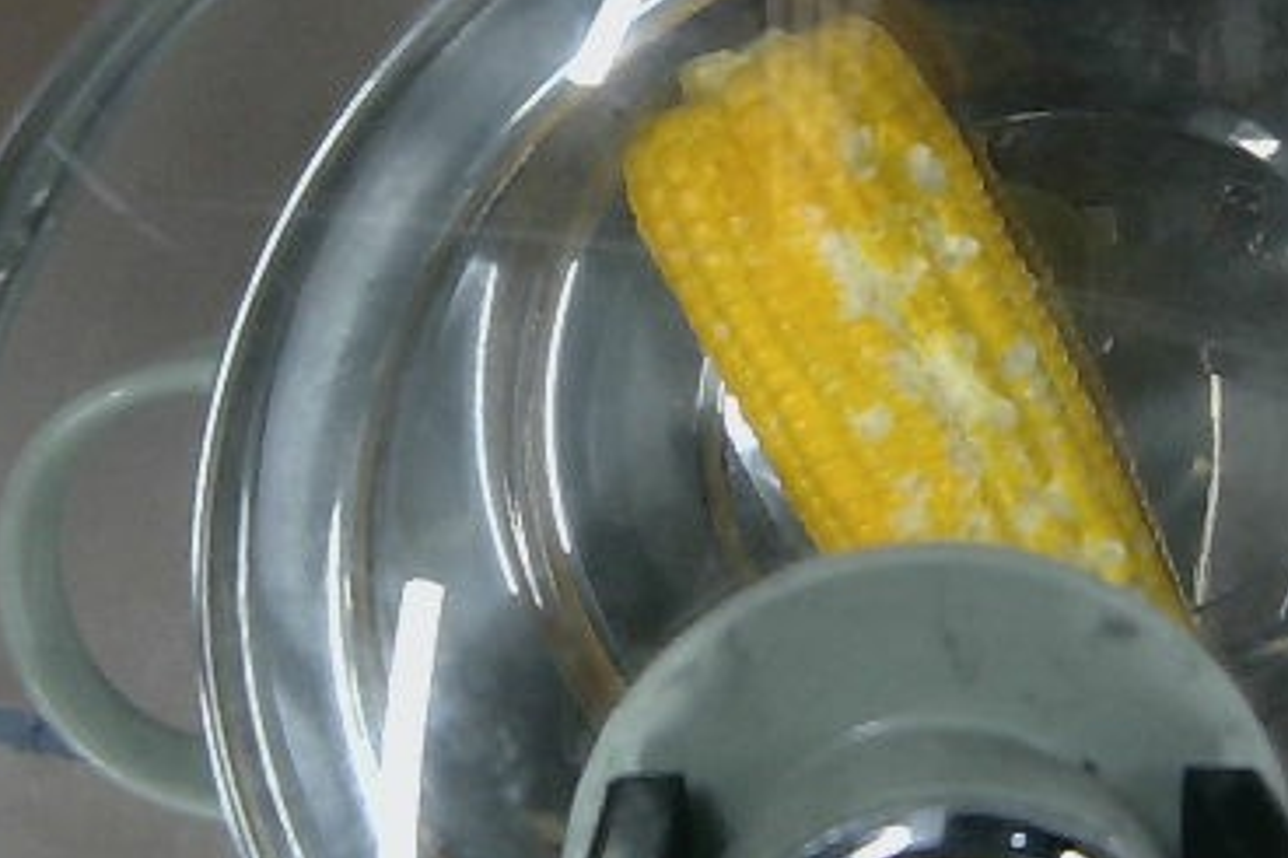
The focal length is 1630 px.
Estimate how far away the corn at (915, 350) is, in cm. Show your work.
Actual span ~ 4.9 cm
Edge pixels: (756, 434), (1039, 286)
Span in pixels = sqrt((1039 - 756)**2 + (434 - 286)**2) = 319 px
Depth = focal length * actual span / span in pixels = 1630 * 4.9 / 319 = 25.0 cm
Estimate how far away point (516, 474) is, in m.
0.251
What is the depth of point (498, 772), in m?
0.249
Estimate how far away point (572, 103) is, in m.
0.225
